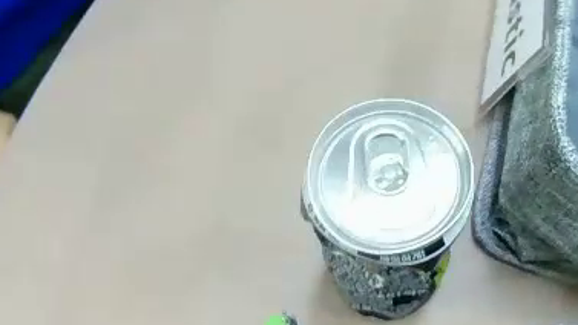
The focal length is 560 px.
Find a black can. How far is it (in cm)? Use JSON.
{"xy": [387, 201], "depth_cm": 17.3}
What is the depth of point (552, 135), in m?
0.206
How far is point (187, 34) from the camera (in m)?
0.373
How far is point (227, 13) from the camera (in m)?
0.380
